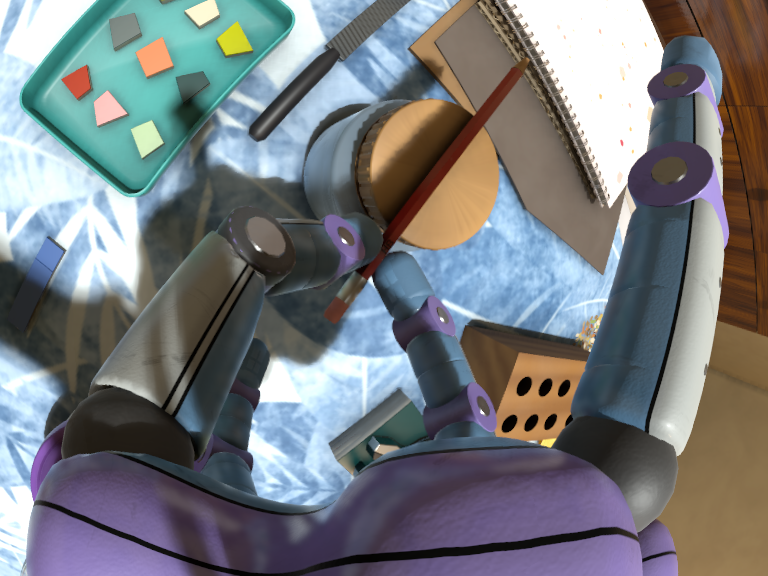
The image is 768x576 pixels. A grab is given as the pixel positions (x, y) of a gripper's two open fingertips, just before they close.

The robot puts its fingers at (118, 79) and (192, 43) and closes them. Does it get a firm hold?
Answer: Yes

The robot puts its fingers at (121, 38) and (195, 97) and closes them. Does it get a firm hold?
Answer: No

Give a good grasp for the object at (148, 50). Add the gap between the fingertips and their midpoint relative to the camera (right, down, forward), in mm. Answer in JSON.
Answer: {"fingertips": [[126, 79], [187, 51]], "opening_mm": 42, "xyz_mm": [-141, -138, 191]}

